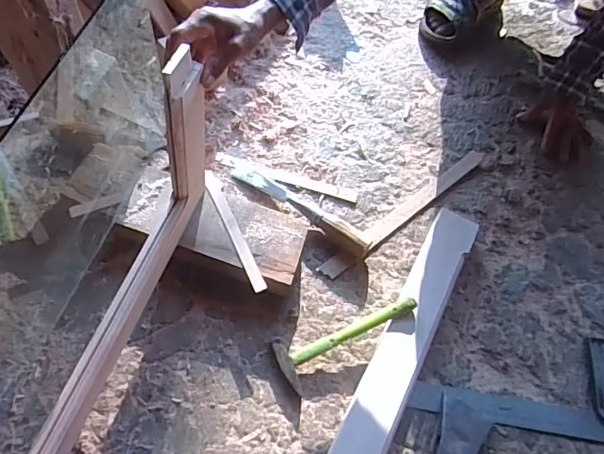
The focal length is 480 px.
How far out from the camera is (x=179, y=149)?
2.038ft

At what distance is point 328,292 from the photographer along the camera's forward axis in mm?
828

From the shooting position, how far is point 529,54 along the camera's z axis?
114.3 centimetres

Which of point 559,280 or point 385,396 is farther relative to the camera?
point 559,280

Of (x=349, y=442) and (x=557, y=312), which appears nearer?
(x=349, y=442)

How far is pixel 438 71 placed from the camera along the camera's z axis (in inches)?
42.64

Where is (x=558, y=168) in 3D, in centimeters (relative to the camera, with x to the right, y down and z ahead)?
(50.4, -11.6, 100.2)

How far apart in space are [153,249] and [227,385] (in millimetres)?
239

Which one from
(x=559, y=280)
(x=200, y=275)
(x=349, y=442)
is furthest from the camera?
(x=559, y=280)

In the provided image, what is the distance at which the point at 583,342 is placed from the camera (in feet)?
2.753

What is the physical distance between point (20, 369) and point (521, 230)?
878 millimetres

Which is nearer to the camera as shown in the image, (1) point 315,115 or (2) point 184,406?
(2) point 184,406

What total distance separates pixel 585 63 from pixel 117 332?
994 mm

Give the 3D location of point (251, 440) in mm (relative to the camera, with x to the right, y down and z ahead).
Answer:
(-75, 309, 712)

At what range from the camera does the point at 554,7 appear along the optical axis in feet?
4.024

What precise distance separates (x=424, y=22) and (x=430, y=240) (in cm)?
56.1

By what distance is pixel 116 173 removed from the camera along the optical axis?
31.56 inches

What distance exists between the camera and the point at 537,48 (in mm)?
1154

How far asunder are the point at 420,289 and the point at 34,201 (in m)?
0.672

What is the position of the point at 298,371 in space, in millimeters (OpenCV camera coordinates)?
(-8, 225, 767)

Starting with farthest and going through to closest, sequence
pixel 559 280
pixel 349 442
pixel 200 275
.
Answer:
pixel 559 280, pixel 200 275, pixel 349 442

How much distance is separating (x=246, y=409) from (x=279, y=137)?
1.643 ft

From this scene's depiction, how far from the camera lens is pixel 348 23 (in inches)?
43.92
